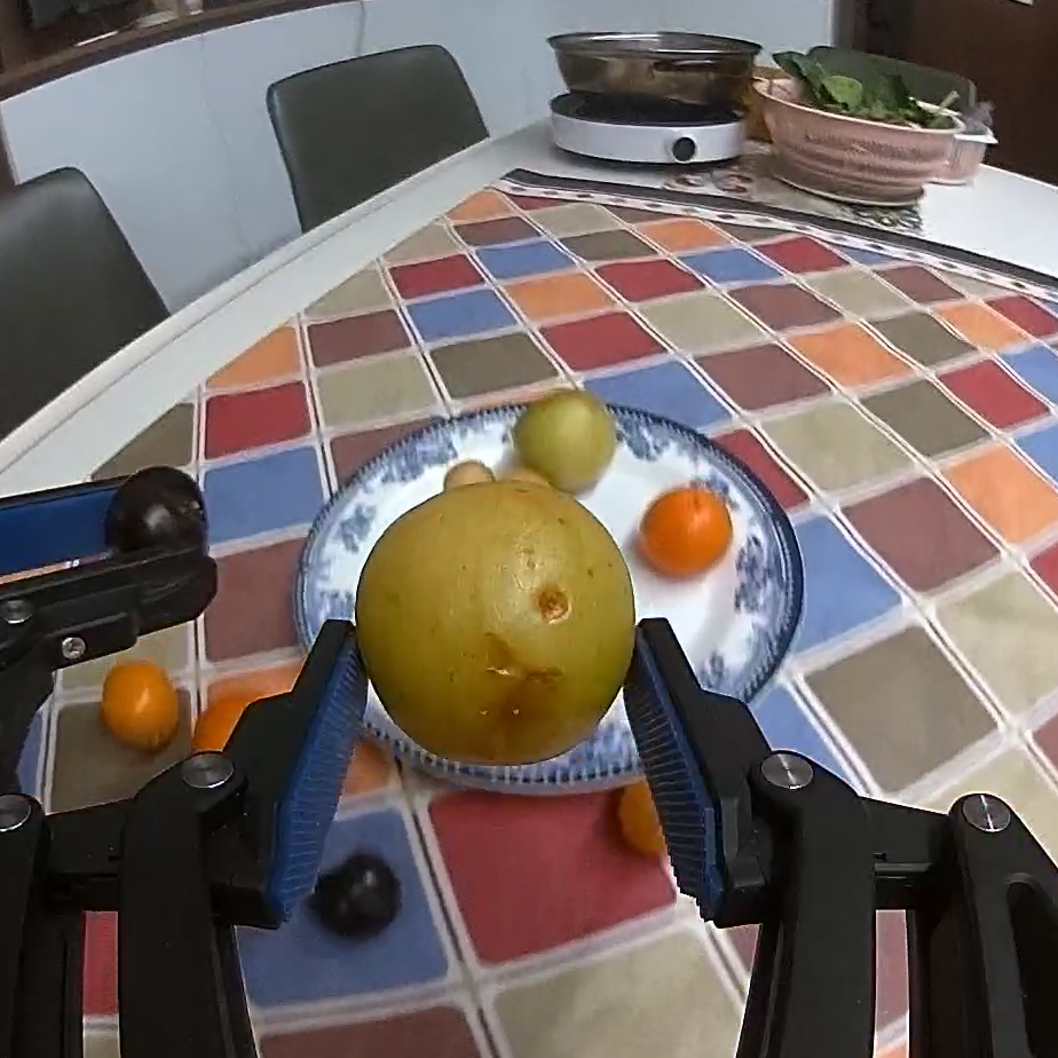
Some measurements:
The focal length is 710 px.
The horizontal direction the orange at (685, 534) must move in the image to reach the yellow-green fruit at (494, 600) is left.
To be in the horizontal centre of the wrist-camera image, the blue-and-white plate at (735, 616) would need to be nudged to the left.
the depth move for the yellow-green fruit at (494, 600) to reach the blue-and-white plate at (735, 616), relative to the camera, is farther
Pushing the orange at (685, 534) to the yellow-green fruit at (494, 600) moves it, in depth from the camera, closer
